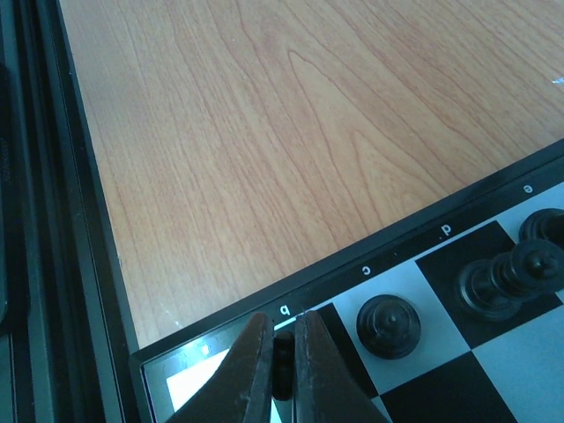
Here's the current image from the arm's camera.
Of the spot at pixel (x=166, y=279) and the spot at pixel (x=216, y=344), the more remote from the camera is the spot at pixel (x=166, y=279).
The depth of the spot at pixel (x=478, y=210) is 12.0 cm.
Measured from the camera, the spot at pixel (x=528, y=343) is 10.2 cm away.
